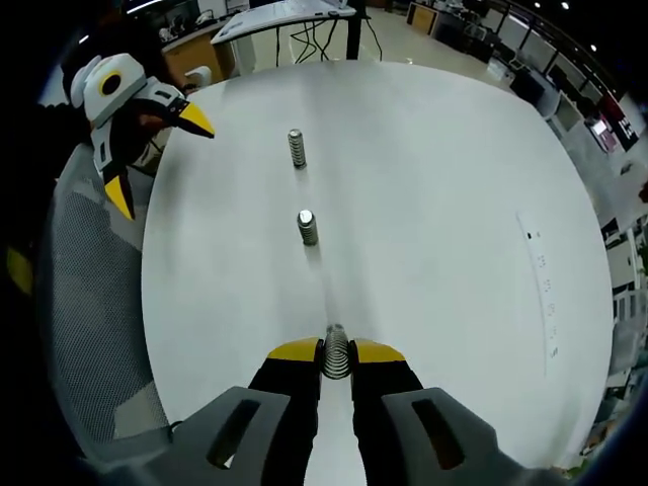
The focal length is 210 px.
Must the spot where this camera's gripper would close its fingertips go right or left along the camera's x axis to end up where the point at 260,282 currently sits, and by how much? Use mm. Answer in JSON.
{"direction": "left", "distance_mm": 78}

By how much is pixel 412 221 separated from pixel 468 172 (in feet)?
0.469

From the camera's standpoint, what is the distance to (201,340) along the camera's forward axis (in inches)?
7.40

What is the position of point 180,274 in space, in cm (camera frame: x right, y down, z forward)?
(-18.2, 3.3, 20.9)

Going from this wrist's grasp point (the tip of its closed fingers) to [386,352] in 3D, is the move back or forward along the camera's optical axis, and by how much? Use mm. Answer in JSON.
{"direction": "back", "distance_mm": 35}

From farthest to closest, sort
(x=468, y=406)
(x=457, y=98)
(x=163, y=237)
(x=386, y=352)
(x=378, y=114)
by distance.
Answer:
(x=457, y=98) > (x=378, y=114) > (x=163, y=237) > (x=468, y=406) > (x=386, y=352)

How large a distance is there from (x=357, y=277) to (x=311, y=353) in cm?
13.3

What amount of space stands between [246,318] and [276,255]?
0.241ft

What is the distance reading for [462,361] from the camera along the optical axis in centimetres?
18.6

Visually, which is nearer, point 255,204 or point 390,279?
point 390,279

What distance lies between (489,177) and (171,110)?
436 millimetres

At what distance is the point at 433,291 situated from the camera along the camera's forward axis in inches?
8.32

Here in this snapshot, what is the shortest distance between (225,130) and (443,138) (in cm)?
35.6

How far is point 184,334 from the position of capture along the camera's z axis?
18.8 centimetres

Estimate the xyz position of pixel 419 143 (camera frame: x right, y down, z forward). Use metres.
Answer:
(0.130, -0.156, 0.275)

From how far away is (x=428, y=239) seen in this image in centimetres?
22.9

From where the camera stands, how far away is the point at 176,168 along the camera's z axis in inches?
10.14

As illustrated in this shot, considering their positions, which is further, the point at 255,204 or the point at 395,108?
the point at 395,108

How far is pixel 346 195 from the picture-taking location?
24.2 cm

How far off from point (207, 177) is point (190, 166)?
50 mm

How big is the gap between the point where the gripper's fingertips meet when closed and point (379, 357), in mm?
44

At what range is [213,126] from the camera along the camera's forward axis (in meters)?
0.284

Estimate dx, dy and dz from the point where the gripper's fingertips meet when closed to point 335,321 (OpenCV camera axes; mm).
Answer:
(-1, 10, 75)

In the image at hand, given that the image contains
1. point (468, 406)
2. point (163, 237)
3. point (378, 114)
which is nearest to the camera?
point (468, 406)

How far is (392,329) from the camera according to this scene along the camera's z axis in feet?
0.653

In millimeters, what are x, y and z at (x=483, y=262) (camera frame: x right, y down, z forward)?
(190, 19, 222)

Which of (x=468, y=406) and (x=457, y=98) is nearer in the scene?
(x=468, y=406)
